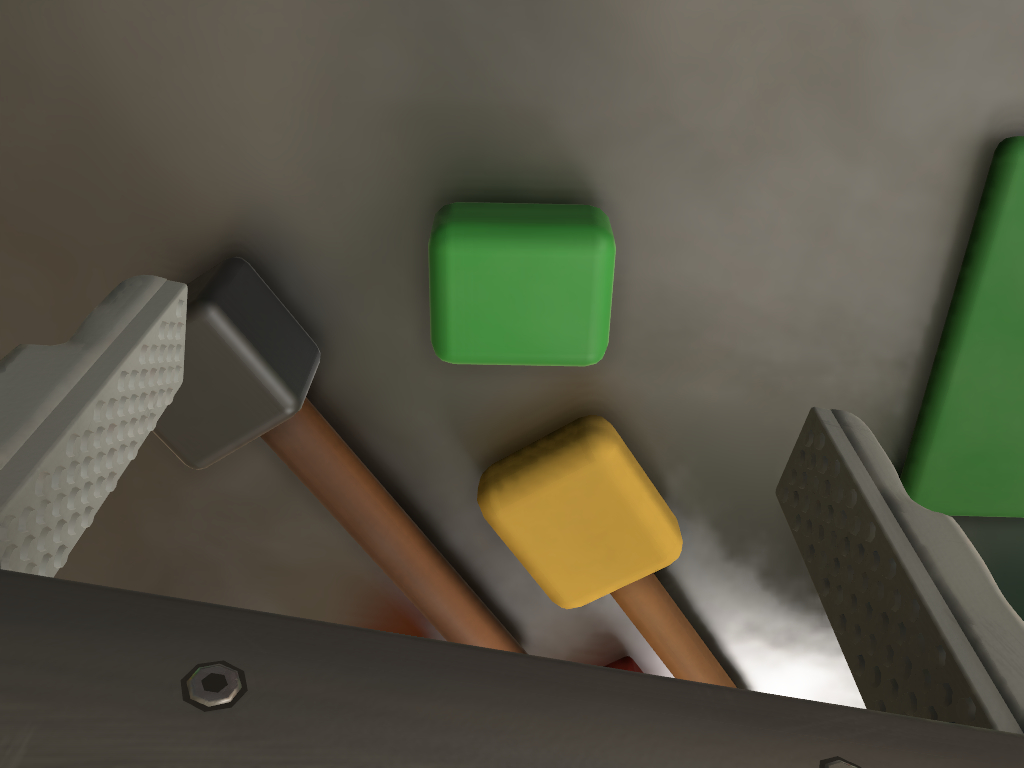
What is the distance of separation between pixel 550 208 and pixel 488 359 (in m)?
0.054

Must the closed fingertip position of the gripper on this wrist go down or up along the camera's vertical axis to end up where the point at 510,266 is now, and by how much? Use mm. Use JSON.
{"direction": "up", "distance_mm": 39}

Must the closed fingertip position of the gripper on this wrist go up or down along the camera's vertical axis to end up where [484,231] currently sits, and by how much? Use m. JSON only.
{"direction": "up", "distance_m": 0.049}

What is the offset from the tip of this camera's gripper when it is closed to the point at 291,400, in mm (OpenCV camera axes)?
(-70, 4, 135)

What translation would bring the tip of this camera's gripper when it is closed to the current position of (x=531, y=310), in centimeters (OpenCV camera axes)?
(0.9, -2.5, 12.9)

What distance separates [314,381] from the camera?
1.134 feet

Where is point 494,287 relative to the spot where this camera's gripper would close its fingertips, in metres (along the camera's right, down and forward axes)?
(-0.003, -0.032, 0.125)

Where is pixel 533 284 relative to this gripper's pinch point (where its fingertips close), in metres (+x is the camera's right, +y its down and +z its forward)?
(0.009, -0.033, 0.125)

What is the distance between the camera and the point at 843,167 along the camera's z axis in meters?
0.306

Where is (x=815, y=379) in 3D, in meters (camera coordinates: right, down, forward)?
(0.114, -0.002, 0.345)

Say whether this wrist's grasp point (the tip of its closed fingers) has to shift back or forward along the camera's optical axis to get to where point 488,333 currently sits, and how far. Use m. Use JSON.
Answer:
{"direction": "forward", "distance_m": 0.133}

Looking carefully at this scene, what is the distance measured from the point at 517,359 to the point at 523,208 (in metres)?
0.050

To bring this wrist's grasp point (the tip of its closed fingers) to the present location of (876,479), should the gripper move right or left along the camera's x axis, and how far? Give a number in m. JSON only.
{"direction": "right", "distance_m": 0.060}

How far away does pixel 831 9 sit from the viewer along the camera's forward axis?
282mm

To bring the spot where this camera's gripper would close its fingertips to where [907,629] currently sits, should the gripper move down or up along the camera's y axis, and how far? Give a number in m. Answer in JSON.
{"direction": "down", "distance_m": 0.031}

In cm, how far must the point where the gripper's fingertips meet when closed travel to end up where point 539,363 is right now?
14.2

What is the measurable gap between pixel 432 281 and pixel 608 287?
56 mm

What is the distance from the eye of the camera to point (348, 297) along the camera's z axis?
32.9 cm

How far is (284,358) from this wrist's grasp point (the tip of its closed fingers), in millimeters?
160

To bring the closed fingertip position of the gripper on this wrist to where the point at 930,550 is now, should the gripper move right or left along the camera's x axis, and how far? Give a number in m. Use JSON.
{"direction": "right", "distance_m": 0.062}
